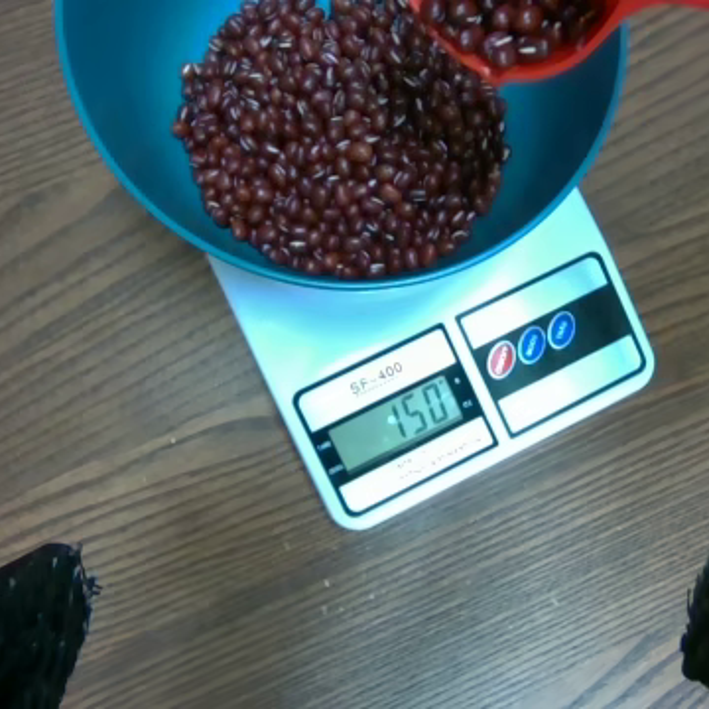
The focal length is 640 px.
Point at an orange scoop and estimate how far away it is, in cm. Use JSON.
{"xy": [566, 58], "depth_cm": 14.1}
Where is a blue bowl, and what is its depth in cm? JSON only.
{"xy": [128, 40], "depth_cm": 21.0}
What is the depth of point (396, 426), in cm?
26.0
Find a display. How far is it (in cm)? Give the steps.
Location: (408, 416)
Edges: (338, 451), (454, 396)
Apparent span = sqrt((454 - 338)**2 + (451 - 396)**2) = 128 px
Actual span ~ 5.2 cm
Distance from the camera = focal length * actual span / apparent span = 640 * 5.2 / 128 = 26.0 cm
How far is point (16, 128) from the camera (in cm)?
27.6
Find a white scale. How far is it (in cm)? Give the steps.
Location: (434, 373)
Edges: (277, 400), (605, 248)
Apparent span = sqrt((605 - 277)**2 + (400 - 248)**2) = 362 px
Actual span ~ 15.0 cm
Distance from the camera = focal length * actual span / apparent span = 640 * 15.0 / 362 = 26.5 cm
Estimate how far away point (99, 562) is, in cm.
26.1
